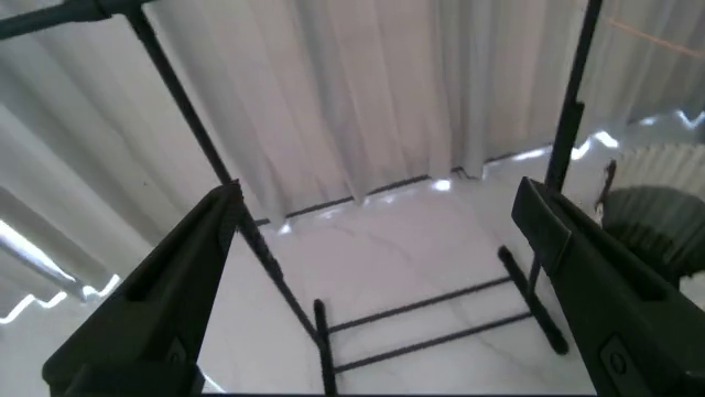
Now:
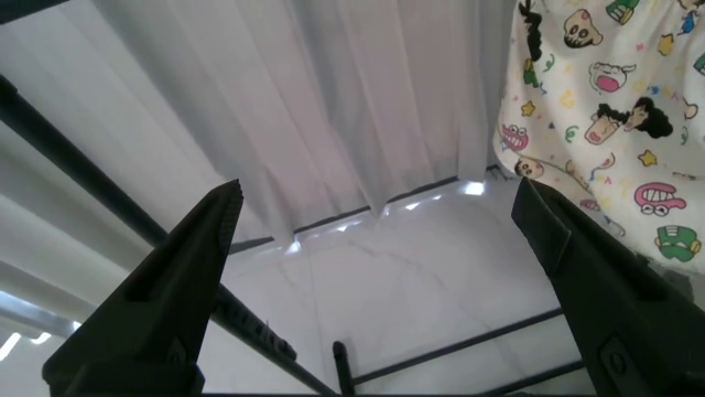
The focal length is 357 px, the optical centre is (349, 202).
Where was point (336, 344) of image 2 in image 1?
[316, 301]
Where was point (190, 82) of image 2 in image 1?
[215, 77]
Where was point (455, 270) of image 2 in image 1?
[421, 248]
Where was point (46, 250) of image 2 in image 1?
[77, 212]
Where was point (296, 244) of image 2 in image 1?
[288, 226]
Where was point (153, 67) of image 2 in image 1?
[189, 63]
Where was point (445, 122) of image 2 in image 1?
[418, 128]
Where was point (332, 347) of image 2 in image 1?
[313, 303]
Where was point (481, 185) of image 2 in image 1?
[448, 183]
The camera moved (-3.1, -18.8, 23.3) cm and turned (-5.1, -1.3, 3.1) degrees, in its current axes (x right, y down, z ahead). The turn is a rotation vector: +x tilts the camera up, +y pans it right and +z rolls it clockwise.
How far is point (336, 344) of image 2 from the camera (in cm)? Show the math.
In image 1: (316, 301)
Lens distortion: small
Corrected for the turn = (316, 301) rotated by (5.1, 1.3, -3.1) degrees = (329, 269)
Parallax in y = 269 − 344 = -75 px
Pixels from centre = 269 − 202 = 67 px
Depth = (focal length × move down − pixels from centre × move ahead) ÷ parallax = (357 × (-18.8) − 67 × 23.3) ÷ (-75) = (-6711.6 − 1561.1) ÷ (-75) = -8272.7 ÷ (-75) = 110.3 cm
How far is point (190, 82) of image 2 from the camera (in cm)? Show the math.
In image 1: (215, 77)
Lens distortion: small
Corrected for the turn = (215, 77) rotated by (5.1, 1.3, -3.1) degrees = (212, 49)
Parallax in y = 49 − 82 = -33 px
Pixels from centre = 49 − 202 = -153 px
Depth = (focal length × move down − pixels from centre × move ahead) ÷ parallax = (357 × (-18.8) − (-153) × 23.3) ÷ (-33) = (-6711.6 − (-3564.9)) ÷ (-33) = -3146.7 ÷ (-33) = 95.4 cm
